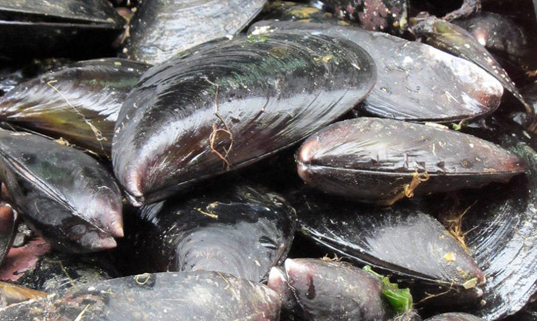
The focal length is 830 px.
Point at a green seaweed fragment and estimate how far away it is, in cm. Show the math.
Position in the image: (394, 293)
Endpoints: (366, 265), (409, 309)
Span in pixels = √((409 − 366)² + (309 − 265)²) = 62 px
Physical span ≈ 1.4 cm
Distance from the camera = focal length × physical span ÷ span in pixels = 830 × 1.4 ÷ 62 = 18.7 cm
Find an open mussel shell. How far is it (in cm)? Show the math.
Position in the image: (231, 108)
Endpoints: (112, 157), (367, 54)
Span in pixels = √((367 − 112)² + (157 − 54)²) = 275 px
Physical span ≈ 6.6 cm
Distance from the camera = focal length × physical span ÷ span in pixels = 830 × 6.6 ÷ 275 = 19.9 cm
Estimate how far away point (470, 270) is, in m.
0.195
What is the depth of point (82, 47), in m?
0.249
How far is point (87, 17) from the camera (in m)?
0.237
